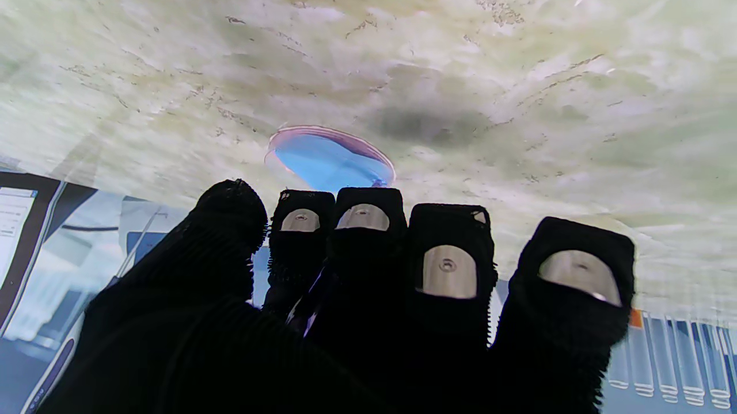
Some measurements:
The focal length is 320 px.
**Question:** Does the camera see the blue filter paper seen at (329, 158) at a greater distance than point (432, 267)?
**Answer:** yes

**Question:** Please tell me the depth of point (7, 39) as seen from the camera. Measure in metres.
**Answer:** 0.160 m

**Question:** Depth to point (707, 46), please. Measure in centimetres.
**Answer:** 8.9 cm

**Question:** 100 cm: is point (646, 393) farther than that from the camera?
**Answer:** no

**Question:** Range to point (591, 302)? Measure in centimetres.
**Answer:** 6.1 cm

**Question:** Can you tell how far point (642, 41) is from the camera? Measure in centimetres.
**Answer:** 9.2 cm

